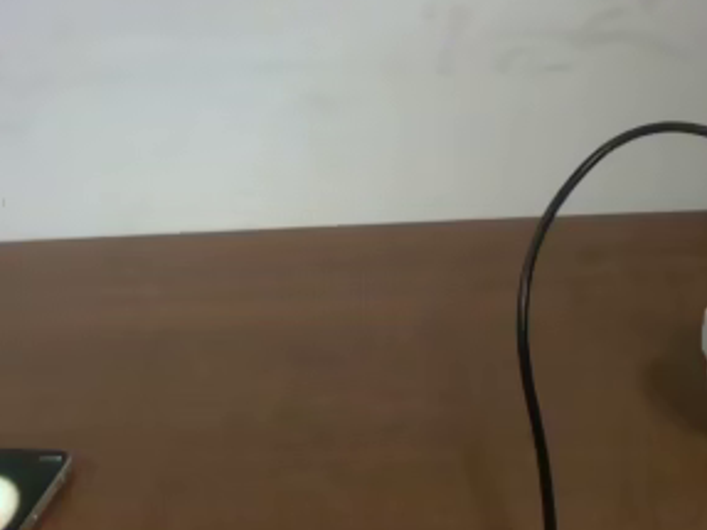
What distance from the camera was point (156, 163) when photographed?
2.089 ft

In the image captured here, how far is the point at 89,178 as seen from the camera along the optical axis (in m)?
0.65

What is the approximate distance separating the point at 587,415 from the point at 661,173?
0.28 metres

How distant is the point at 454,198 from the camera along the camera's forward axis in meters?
0.62

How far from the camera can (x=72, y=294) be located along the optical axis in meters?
0.58

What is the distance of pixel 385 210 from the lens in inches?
24.96

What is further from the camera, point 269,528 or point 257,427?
point 257,427

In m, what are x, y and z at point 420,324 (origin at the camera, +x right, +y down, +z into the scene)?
(0.042, 0.037, 0.493)

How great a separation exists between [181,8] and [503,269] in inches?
11.47

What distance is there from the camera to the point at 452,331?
48.0 centimetres

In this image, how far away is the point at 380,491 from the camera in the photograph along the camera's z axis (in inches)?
14.13

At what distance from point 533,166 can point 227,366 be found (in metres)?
0.28

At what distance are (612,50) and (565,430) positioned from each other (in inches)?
11.91

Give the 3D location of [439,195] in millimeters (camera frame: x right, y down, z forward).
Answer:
(68, -53, 624)

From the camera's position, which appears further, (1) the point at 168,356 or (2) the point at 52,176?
(2) the point at 52,176

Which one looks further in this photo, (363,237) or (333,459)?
(363,237)

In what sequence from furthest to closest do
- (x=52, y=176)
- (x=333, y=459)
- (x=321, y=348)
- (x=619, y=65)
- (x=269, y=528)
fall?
1. (x=52, y=176)
2. (x=619, y=65)
3. (x=321, y=348)
4. (x=333, y=459)
5. (x=269, y=528)

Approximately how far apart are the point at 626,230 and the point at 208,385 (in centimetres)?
32.7

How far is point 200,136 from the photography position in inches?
24.55

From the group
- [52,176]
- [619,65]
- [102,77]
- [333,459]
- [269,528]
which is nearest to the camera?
[269,528]

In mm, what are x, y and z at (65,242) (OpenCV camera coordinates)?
(-231, -17, 665)

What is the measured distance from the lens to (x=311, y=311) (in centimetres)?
52.1

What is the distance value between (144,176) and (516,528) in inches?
16.92
